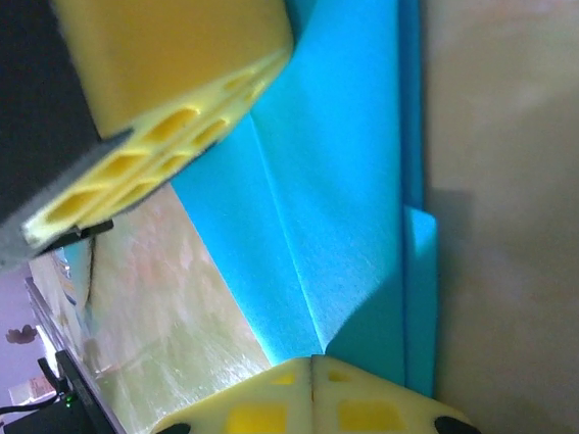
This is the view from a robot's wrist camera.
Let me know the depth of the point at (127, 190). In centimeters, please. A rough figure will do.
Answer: Roughly 8 cm from the viewpoint.
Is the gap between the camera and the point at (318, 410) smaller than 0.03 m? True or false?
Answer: false
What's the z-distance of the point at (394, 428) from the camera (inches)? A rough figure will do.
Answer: About 3 in from the camera.
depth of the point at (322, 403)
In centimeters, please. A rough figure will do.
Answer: About 7 cm.
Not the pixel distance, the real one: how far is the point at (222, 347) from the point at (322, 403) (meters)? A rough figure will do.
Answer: Best guess: 0.08 m.
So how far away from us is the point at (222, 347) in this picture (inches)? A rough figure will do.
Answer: I'd estimate 5 in.
